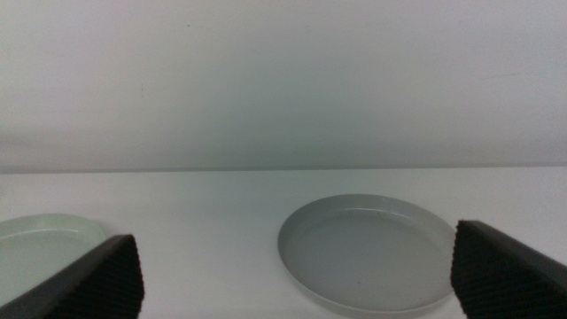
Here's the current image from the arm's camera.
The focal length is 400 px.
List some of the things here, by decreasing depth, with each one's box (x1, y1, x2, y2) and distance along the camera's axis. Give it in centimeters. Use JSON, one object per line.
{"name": "light green plate", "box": [0, 214, 105, 307], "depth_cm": 43.8}
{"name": "gray plate", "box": [278, 195, 454, 316], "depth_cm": 43.4}

